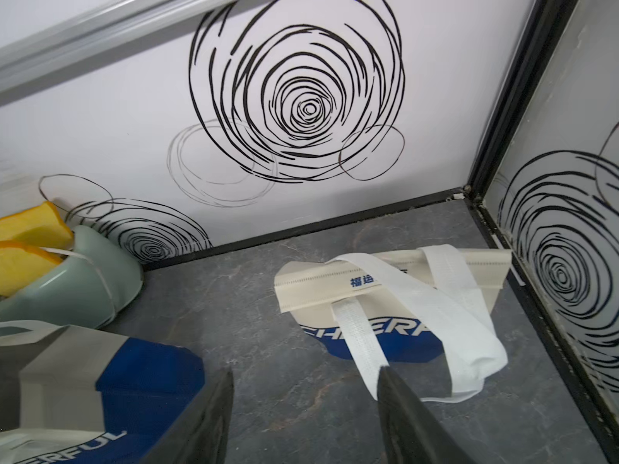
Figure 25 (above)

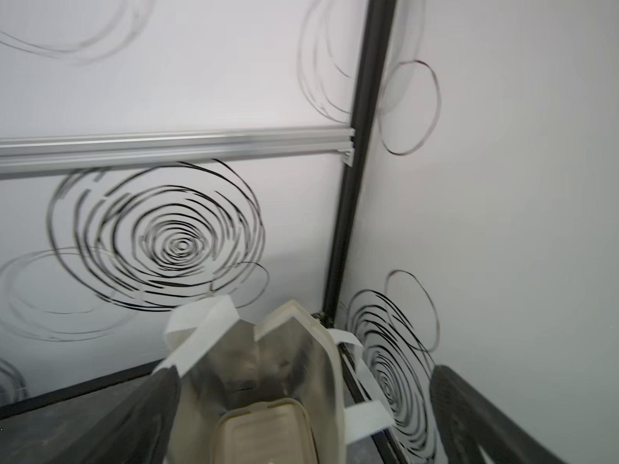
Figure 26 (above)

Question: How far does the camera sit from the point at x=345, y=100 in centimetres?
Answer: around 42.6 centimetres

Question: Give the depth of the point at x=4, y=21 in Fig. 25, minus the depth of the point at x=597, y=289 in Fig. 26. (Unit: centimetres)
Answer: 7.7 centimetres

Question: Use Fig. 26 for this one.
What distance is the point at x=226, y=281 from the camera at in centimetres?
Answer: around 53.5 centimetres

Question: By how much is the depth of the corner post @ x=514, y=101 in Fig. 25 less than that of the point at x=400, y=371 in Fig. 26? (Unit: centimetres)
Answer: 6.9 centimetres

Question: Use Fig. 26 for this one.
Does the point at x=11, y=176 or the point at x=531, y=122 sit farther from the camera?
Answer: the point at x=11, y=176

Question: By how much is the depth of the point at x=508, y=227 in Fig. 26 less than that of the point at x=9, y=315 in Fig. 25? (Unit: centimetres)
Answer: 18.7 centimetres

